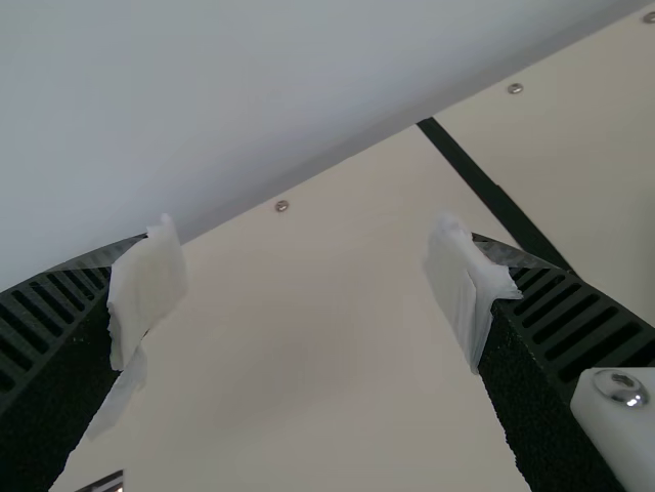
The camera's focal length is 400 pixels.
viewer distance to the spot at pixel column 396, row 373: 28.0 centimeters
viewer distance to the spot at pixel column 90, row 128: 36.2 centimeters
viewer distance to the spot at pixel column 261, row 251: 38.5 centimeters
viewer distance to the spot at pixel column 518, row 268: 9.0 centimeters
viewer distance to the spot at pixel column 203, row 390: 32.5 centimeters
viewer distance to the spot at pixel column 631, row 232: 27.7 centimeters
